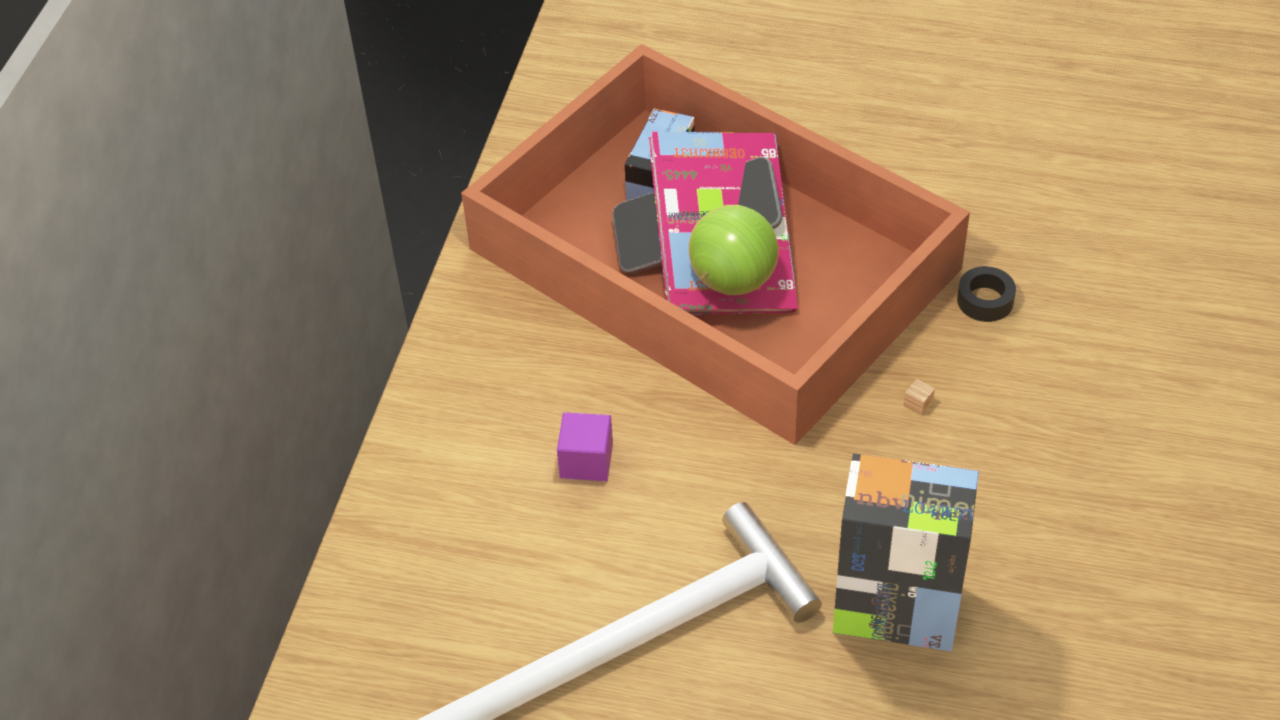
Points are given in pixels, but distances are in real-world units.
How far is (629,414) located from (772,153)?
0.952 ft

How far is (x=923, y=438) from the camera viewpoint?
1620 mm

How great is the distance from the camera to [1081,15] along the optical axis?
1.97 m

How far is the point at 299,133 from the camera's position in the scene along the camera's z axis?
2.22 meters

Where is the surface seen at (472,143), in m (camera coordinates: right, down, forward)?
(-0.287, -0.371, 3.236)

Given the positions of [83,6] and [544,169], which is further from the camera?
[544,169]

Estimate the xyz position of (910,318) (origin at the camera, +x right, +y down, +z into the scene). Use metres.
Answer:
(0.243, -0.037, 1.698)

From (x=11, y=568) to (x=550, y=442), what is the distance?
507mm

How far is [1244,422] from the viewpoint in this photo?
1619 millimetres

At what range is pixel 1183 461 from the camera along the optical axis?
159.4 cm

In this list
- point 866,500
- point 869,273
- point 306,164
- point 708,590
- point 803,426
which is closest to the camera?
point 866,500

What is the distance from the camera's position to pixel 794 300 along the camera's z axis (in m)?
1.70

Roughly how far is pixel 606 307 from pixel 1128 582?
50.7cm

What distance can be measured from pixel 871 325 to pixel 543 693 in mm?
431

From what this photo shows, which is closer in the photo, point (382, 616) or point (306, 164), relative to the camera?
point (382, 616)

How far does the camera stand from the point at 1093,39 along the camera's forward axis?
6.379 feet

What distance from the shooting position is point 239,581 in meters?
2.26
